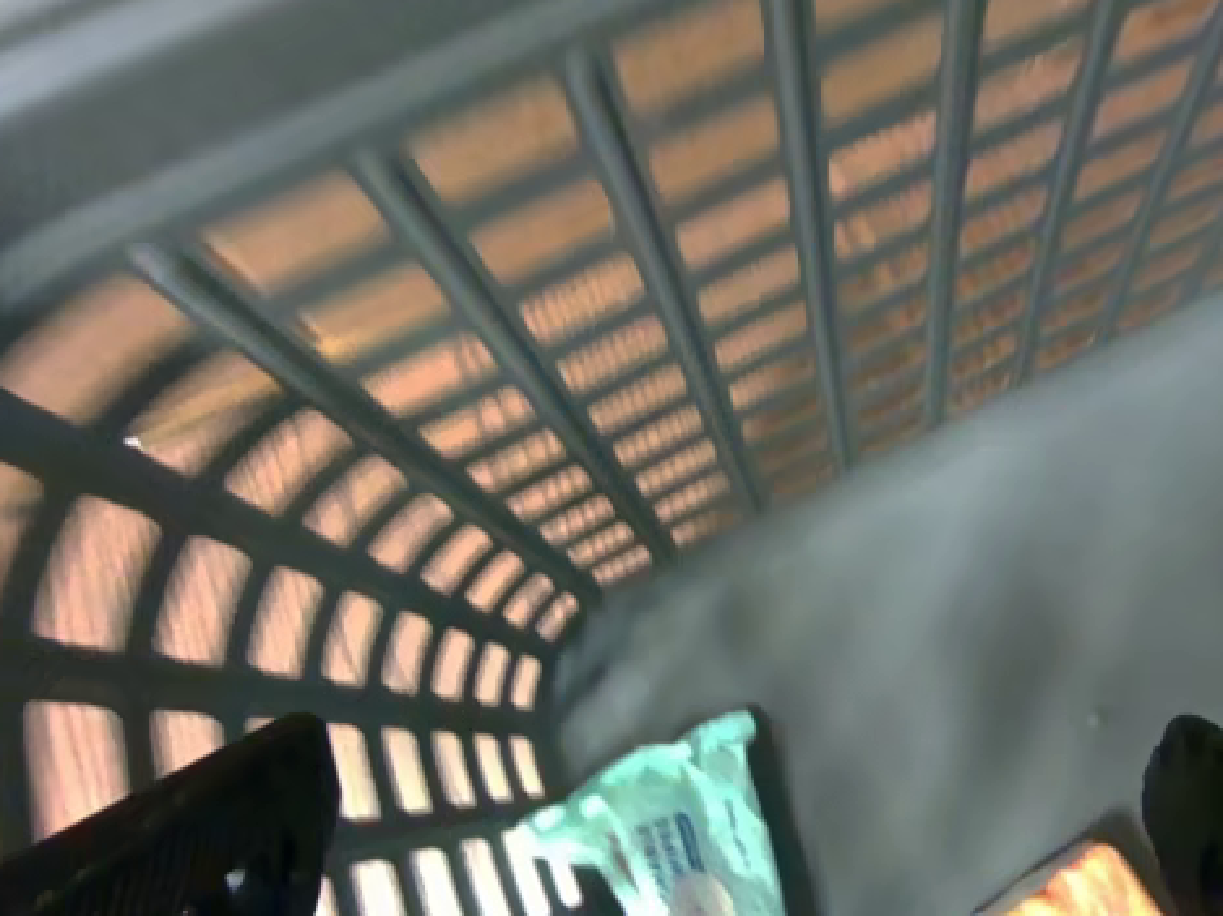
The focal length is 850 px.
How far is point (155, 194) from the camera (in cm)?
12.3
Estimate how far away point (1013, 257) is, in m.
0.240
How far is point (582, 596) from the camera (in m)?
0.302
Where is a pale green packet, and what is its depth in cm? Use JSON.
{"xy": [661, 823], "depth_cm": 25.8}
